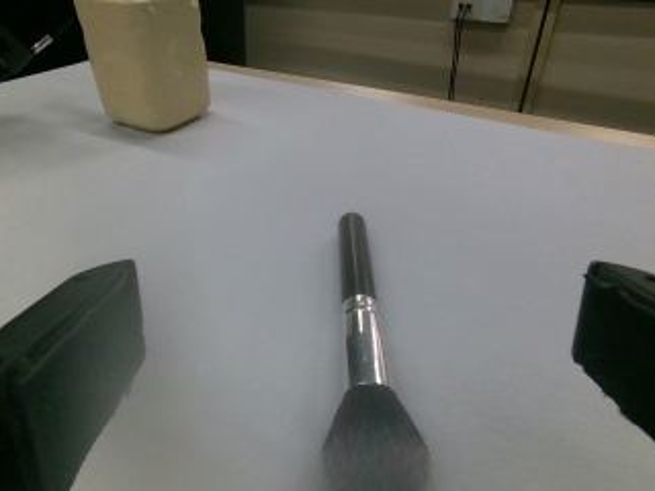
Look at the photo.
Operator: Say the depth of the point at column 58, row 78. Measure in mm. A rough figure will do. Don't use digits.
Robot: five hundred fifty millimetres
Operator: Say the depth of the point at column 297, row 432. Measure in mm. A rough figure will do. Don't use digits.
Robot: one hundred sixty-six millimetres
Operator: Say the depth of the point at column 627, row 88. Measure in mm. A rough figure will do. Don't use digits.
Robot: one thousand two hundred seventy-nine millimetres
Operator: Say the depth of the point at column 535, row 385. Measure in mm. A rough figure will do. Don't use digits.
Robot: one hundred eighty-three millimetres
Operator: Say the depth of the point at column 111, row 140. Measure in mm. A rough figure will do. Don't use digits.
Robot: three hundred eighty-eight millimetres
